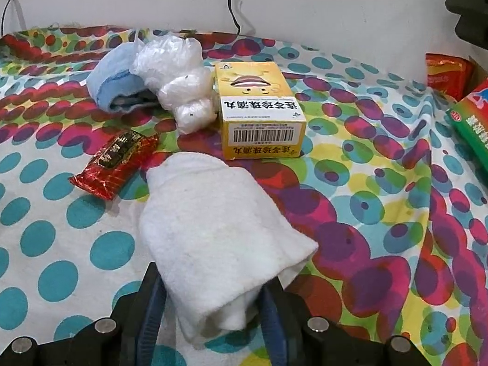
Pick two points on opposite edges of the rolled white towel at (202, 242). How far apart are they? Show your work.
Actual span ≈ 5.3 cm
Edge pixels: (163, 281), (261, 186)
Span in pixels = sqrt((261 - 163)^2 + (281 - 186)^2) = 136 px
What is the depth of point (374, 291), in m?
0.113
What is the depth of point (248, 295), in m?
0.094
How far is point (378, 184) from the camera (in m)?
0.165
